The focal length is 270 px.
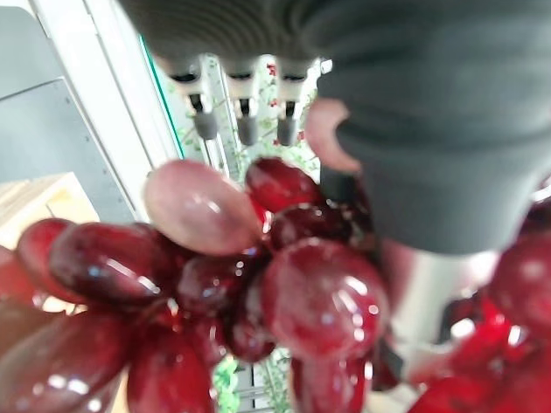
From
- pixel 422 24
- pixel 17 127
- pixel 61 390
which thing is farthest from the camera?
pixel 17 127

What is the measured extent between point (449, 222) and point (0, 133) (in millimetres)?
674

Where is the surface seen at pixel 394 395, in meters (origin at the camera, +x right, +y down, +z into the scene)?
(0.045, 0.072, 0.099)

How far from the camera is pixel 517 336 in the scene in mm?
88

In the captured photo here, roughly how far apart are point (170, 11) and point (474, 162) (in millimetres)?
80

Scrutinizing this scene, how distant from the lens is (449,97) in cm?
4.8

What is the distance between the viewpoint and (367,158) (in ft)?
0.199

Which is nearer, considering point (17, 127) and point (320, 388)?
point (320, 388)

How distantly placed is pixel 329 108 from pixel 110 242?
8.2 cm

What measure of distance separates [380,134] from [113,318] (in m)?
0.101

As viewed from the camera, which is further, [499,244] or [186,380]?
[186,380]

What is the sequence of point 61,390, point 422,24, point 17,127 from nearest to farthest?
point 422,24 → point 61,390 → point 17,127

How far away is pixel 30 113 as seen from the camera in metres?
0.550

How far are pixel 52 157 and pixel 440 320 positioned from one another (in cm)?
69.1

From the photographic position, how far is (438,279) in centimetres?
6.8

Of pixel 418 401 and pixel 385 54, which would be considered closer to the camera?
pixel 385 54

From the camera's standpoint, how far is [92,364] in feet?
0.272

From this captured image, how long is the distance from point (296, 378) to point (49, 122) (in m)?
0.708

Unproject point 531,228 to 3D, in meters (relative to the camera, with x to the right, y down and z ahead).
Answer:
(0.091, 0.008, 0.095)

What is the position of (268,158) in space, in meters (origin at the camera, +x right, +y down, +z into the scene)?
(-0.003, -0.022, 0.128)

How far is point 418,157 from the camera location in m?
0.054

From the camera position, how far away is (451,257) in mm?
62

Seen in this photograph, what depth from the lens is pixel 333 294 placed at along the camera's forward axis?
0.244 ft
